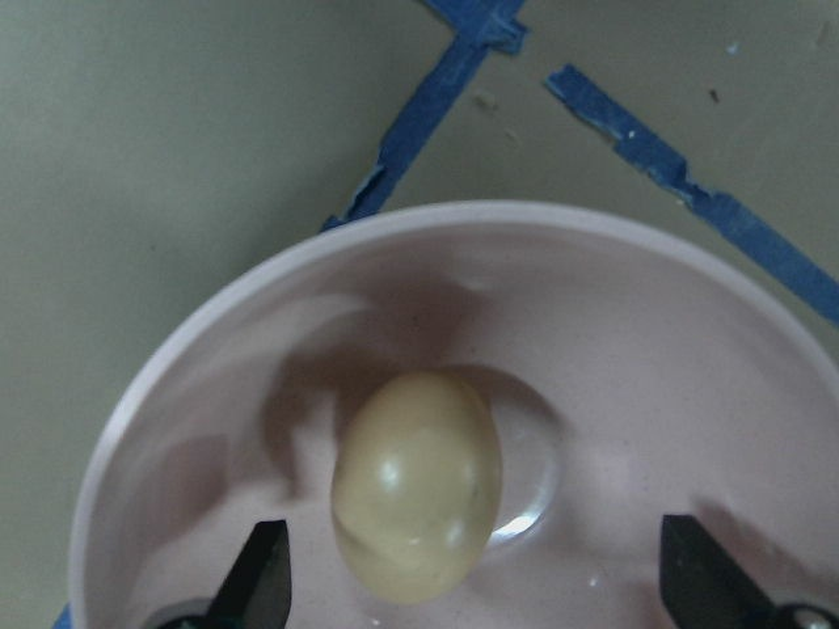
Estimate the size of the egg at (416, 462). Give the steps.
Real size ≈ 5.7 cm
Edge pixels: (416, 372), (416, 602)
Size in pixels = 602 - 372 = 230 px
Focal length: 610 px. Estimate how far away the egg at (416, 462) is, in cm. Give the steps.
Depth = focal length · real size / size in pixels = 610 · 5.7 / 230 = 15.1 cm
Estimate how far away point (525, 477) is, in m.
0.170
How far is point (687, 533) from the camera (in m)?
0.133
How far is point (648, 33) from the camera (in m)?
0.151
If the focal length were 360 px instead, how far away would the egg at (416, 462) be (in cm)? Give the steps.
Depth = focal length · real size / size in pixels = 360 · 5.7 / 230 = 8.9 cm
